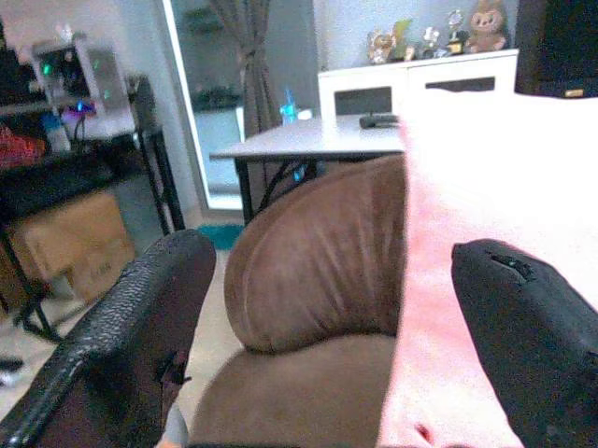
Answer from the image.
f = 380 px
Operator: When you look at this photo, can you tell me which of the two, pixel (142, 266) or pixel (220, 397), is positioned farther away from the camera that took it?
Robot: pixel (220, 397)
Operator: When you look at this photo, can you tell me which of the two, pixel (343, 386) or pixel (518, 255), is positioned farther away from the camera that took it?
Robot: pixel (343, 386)
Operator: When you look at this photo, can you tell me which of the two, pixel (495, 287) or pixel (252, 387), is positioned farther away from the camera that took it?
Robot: pixel (252, 387)
